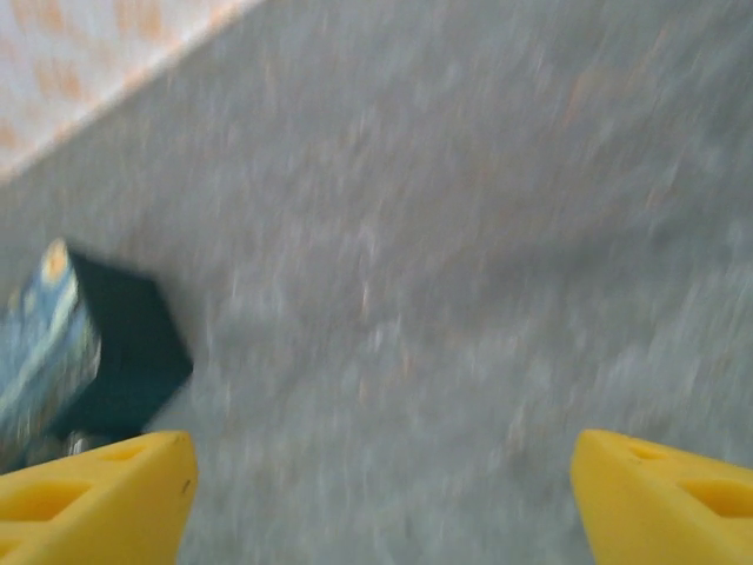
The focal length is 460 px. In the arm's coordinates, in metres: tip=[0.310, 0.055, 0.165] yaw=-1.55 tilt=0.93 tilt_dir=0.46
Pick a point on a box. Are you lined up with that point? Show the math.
Box: at (46, 336)
Spot straight below the gripper: (539, 450)
Error right in the image ≈ -0.302 m
Error up in the image ≈ 0.073 m
Image right, in the arm's axes = (cos(yaw), sin(yaw)) = (cos(-1.55), sin(-1.55)) = (0.021, -1.000)
Image up, in the arm's axes = (-sin(yaw), cos(yaw)) = (1.000, 0.021)
Move = error right × image right + error up × image up = -0.302 × (0.021, -1.000) + 0.073 × (1.000, 0.021) = (0.067, 0.304) m
New position = tip + move = (0.310, 0.055) + (0.067, 0.304) = (0.377, 0.359) m
Distance to move = √(0.067² + 0.304²) = 0.311 m
Lined up (within 0.02 m)? 0.311 ≥ 0.02, so no
